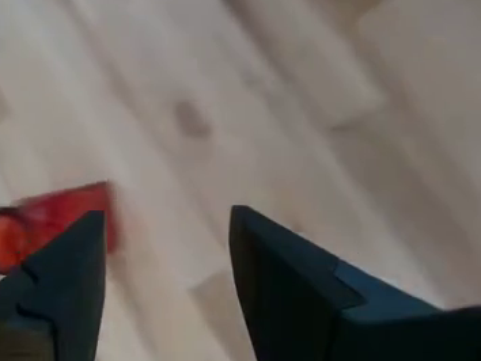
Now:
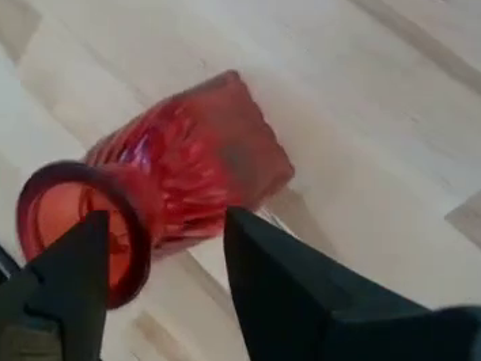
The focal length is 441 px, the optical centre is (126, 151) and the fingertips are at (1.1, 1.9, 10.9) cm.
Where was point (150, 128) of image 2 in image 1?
[50, 202]
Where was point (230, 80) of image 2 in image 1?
[98, 188]
